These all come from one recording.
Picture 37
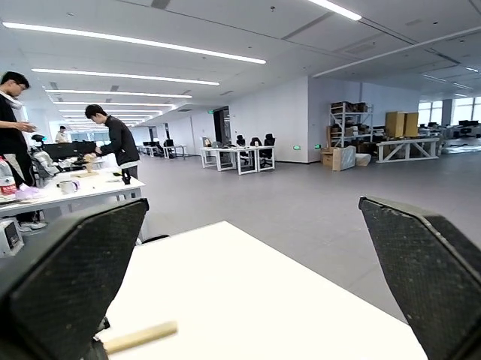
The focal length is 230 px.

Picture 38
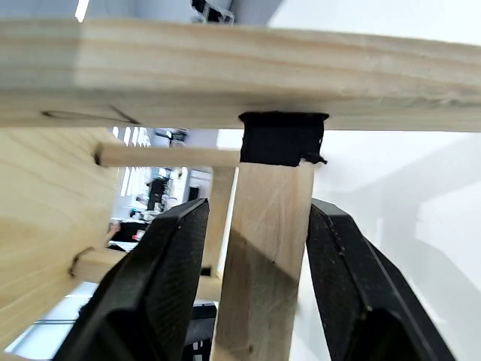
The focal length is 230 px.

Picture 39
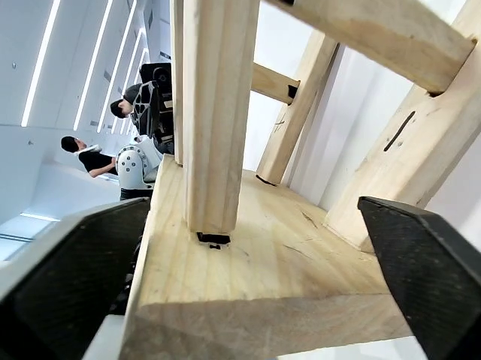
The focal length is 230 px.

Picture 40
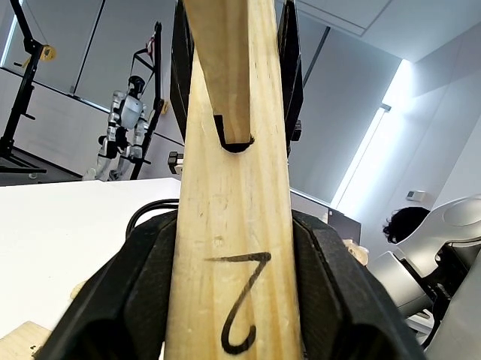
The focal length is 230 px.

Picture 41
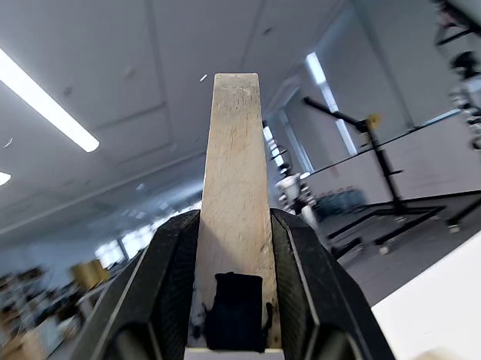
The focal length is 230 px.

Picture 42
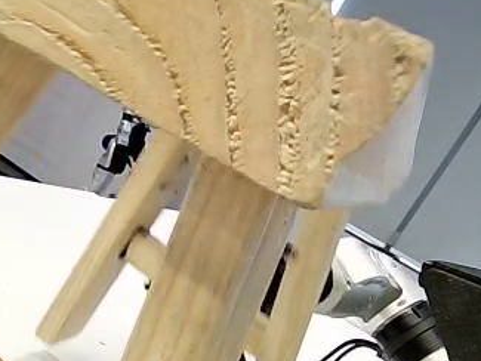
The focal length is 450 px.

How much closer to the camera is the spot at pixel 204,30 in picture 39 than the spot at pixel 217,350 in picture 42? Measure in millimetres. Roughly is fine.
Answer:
35
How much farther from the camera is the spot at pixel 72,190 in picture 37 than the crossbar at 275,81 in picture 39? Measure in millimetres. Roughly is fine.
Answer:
1386
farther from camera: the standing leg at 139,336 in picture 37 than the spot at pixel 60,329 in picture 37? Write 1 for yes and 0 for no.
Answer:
1
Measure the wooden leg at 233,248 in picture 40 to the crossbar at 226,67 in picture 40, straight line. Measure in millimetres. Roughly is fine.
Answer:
52
